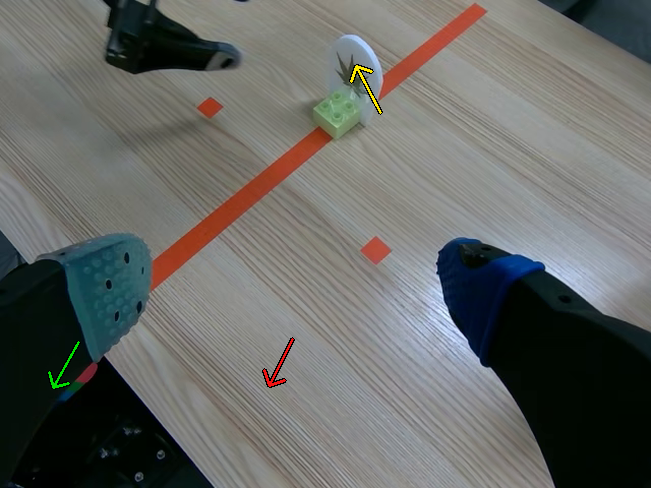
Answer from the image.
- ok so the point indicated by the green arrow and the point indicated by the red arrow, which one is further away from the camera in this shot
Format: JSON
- {"value": "point indicated by the red arrow"}
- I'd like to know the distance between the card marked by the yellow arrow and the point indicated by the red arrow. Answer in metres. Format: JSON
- {"value_m": 0.264}
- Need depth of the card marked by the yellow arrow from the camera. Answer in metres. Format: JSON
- {"value_m": 0.330}
